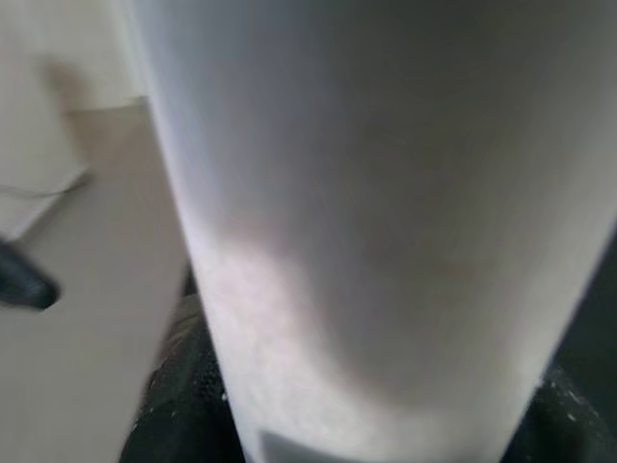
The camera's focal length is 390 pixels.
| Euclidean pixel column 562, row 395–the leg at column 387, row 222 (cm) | 4.5 |
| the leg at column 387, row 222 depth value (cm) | 5.0 |
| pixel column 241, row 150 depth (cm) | 4.9 |
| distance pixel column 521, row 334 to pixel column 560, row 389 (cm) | 1.6 |
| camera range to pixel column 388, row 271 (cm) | 5.2 |
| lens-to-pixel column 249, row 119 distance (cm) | 4.7 |
